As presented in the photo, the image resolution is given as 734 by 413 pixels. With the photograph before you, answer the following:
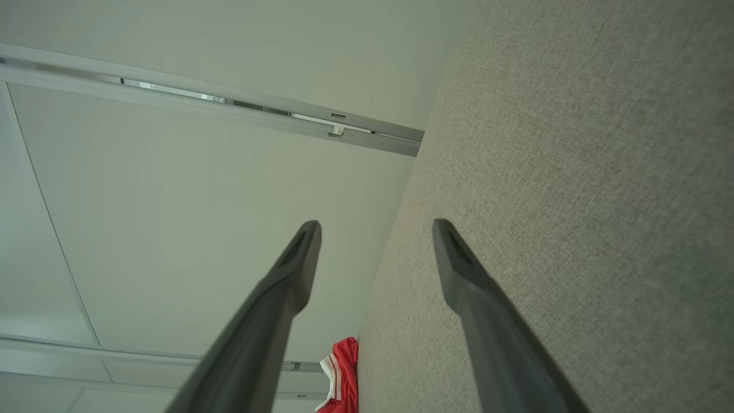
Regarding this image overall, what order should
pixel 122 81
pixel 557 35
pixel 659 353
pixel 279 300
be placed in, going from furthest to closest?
pixel 122 81
pixel 557 35
pixel 659 353
pixel 279 300

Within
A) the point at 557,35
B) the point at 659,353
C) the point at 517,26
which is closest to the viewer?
the point at 659,353

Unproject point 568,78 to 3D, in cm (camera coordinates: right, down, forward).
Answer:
(12.2, -7.6, 16.7)

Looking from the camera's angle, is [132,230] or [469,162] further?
[132,230]

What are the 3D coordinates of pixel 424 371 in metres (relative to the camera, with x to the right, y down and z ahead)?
(0.056, 0.163, 0.274)

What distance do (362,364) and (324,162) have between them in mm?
457

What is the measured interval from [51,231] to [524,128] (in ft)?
3.71

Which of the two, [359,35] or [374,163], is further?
[374,163]

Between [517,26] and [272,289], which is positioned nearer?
[272,289]

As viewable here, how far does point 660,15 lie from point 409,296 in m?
0.30

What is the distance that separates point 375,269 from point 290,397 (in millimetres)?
571

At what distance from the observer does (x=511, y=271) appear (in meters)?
0.19

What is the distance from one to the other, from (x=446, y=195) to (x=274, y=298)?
0.24 meters

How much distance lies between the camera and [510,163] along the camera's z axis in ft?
0.67

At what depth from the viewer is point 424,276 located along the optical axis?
302 mm

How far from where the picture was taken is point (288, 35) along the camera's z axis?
581mm

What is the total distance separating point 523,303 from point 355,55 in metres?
0.59

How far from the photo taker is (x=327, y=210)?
0.78m

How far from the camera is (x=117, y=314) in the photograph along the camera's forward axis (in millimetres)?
892

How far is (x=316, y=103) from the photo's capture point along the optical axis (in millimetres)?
649

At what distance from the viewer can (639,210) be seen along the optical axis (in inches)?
4.79

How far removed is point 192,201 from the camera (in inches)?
28.88

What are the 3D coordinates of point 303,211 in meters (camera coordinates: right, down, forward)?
(-0.173, 0.018, 0.771)
